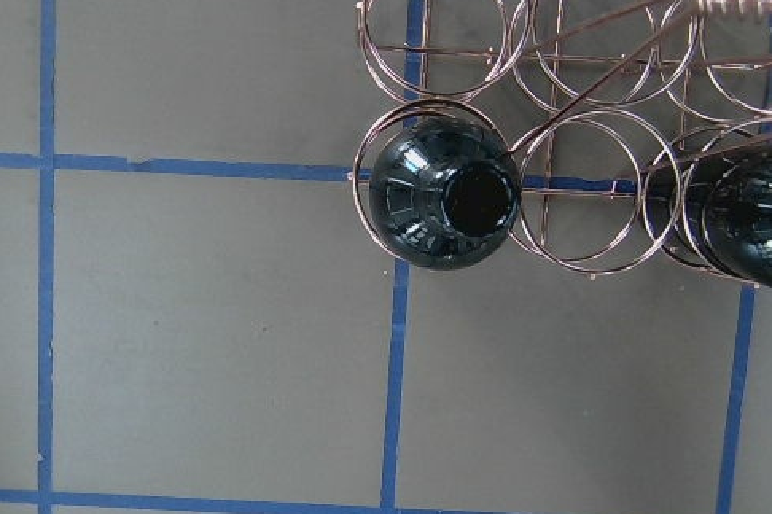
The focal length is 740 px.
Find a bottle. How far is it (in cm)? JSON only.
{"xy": [443, 190], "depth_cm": 24.6}
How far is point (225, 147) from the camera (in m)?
0.50
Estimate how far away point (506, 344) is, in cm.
51.1
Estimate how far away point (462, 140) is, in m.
0.33
